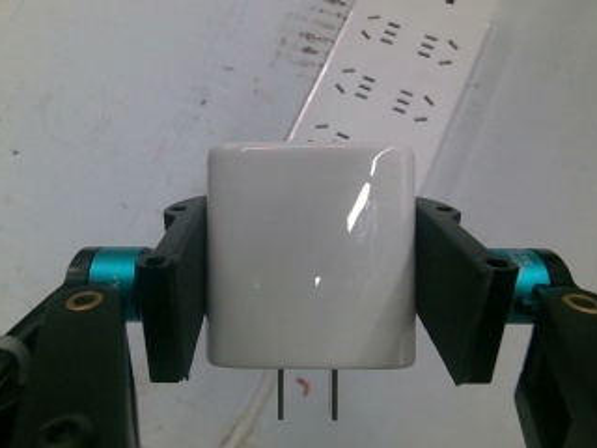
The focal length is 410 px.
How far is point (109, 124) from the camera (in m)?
0.300
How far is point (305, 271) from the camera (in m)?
0.094
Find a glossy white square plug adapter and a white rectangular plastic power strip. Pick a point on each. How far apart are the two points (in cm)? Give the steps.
Glossy white square plug adapter: at (310, 271), depth ≈ 9.4 cm
White rectangular plastic power strip: at (398, 71), depth ≈ 25.7 cm
Gap in the image plane ≈ 13.0 cm
Depth gap = 25.7 - 9.4 = 16.3 cm
Distance = sqrt(gap in the image plane^2 + depth gap^2) = sqrt(13.0^2 + 16.3^2) = 20.8 cm
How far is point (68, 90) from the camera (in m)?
0.310
